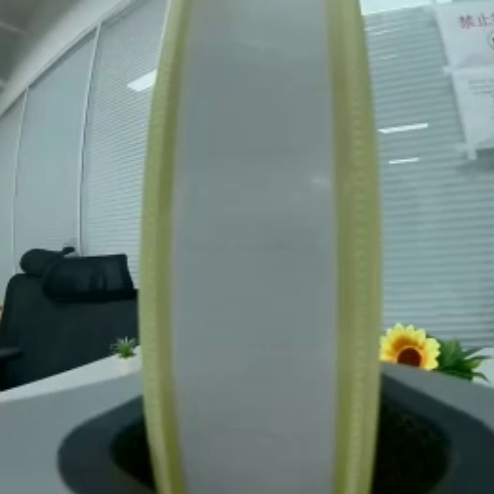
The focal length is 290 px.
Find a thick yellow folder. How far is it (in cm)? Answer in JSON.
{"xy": [259, 266], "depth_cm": 6.1}
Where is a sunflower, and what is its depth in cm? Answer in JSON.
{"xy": [409, 348], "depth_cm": 35.9}
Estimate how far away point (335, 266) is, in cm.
6.2
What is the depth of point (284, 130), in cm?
6.4
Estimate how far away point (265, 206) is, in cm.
6.2
